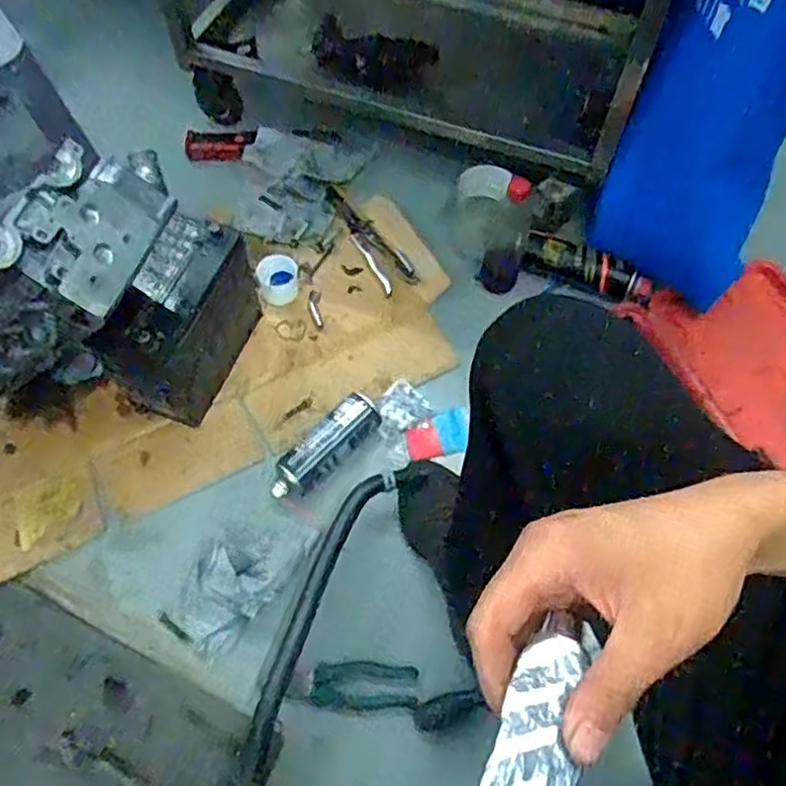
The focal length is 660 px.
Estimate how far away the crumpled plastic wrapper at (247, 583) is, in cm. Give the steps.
Edge pixels: (293, 523), (193, 650)
Physical size across the view ≈ 21.4 cm
Size in the image = sqrt((293 - 193)^2 + (650 - 523)^2) = 162 px
Depth = focal length * physical size / size in the image = 660 * 21.4 / 162 = 87.2 cm
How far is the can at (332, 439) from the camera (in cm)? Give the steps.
Edge pixels: (272, 495), (374, 402)
Physical size across the view ≈ 19.9 cm
Size in the image = sqrt((374 - 272)^2 + (495 - 402)^2) = 138 px
Depth = focal length * physical size / size in the image = 660 * 19.9 / 138 = 95.2 cm
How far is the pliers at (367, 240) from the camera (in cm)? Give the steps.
Edge pixels: (326, 193), (417, 284)
Physical size across the view ≈ 22.6 cm
Size in the image = sqrt((417 - 326)^2 + (284 - 193)^2) = 129 px
Depth = focal length * physical size / size in the image = 660 * 22.6 / 129 = 115.6 cm
